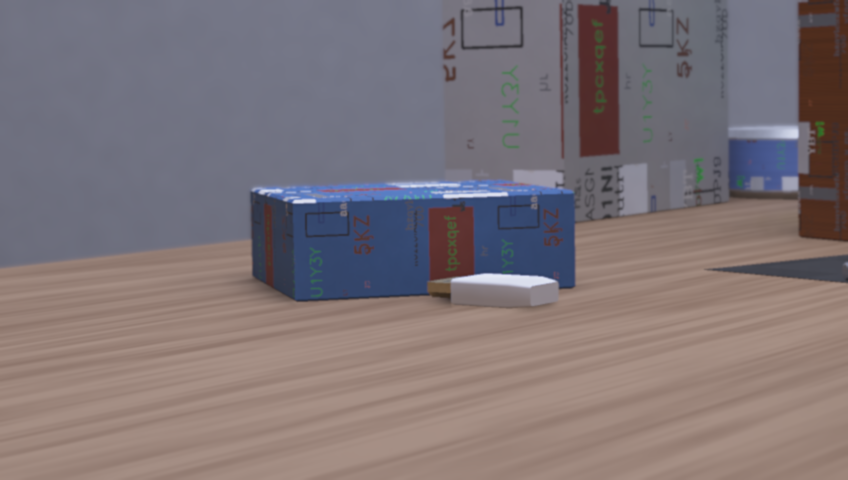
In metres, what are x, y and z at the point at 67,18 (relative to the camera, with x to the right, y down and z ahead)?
(-0.610, -0.379, 3.126)

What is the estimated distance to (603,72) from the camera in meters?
0.797

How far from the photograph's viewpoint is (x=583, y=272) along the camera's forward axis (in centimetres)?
57.7

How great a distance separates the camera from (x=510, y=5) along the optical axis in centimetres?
78.3

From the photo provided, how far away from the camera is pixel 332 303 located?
19.94 inches

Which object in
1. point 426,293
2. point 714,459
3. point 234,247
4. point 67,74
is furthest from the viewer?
point 67,74

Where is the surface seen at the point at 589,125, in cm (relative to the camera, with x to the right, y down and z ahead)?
(7.1, -4.9, 78.9)

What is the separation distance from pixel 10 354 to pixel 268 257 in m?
0.141

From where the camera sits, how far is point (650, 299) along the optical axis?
1.644 feet

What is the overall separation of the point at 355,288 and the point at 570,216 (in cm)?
6.7

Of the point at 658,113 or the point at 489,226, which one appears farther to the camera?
the point at 658,113

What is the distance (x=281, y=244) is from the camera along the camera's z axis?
52.7 cm

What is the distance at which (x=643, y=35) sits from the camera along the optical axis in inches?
32.45

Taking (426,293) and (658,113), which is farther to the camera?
(658,113)

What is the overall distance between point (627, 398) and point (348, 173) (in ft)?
9.335

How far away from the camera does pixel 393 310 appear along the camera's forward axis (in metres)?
0.488

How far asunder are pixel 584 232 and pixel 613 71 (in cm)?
10.1
